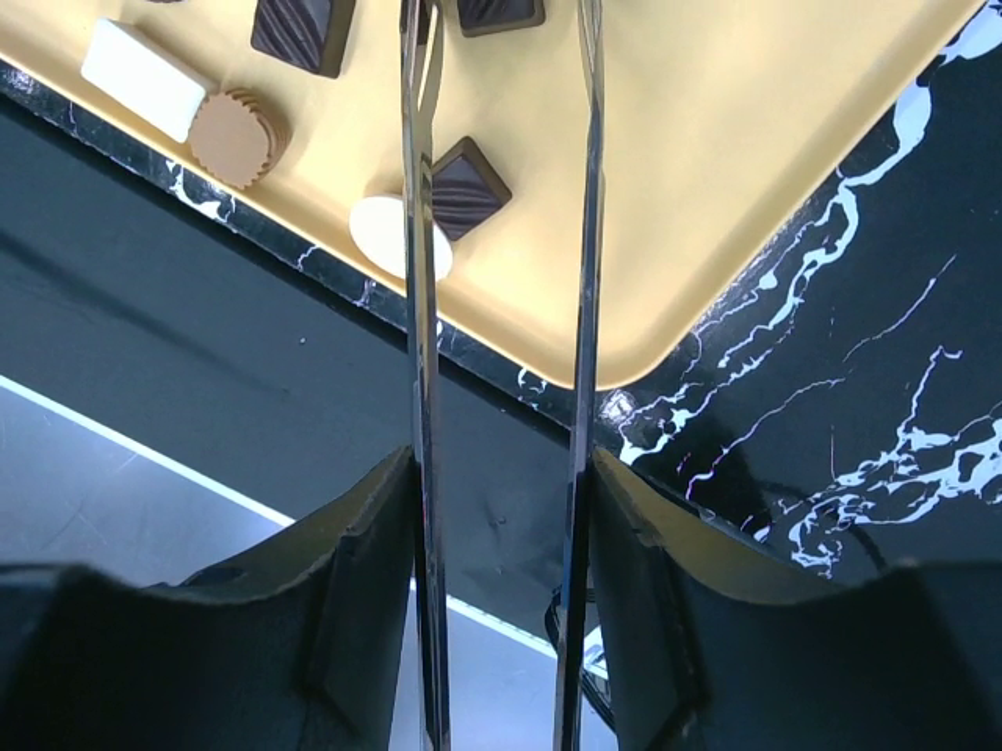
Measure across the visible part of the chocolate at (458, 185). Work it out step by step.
Physical size ≈ 2.6 cm
Edge pixels: (439, 159), (484, 221)
Apparent size = √((484 - 439)² + (221 - 159)²) = 77 px
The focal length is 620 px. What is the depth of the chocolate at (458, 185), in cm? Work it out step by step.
Distance from the camera = focal length × physical size / apparent size = 620 × 2.6 / 77 = 20.9 cm
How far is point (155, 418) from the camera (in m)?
0.288
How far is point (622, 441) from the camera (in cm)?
28.2
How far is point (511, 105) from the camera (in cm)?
21.0
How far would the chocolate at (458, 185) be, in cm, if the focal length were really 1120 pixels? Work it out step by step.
Distance from the camera = focal length × physical size / apparent size = 1120 × 2.6 / 77 = 37.8 cm
